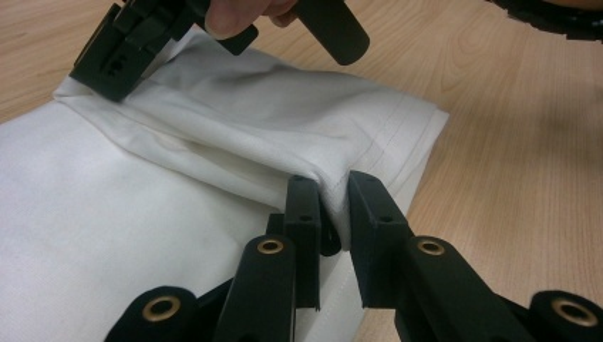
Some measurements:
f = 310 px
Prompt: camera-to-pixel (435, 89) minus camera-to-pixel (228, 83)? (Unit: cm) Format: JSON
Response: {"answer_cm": 6.6}

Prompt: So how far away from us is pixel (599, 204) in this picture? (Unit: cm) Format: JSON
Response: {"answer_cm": 17.4}

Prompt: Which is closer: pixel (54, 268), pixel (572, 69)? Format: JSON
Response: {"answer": "pixel (54, 268)"}

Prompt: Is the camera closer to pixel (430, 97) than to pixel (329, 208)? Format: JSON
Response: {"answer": false}

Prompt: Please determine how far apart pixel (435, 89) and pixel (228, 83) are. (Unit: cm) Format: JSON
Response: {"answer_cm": 15.8}

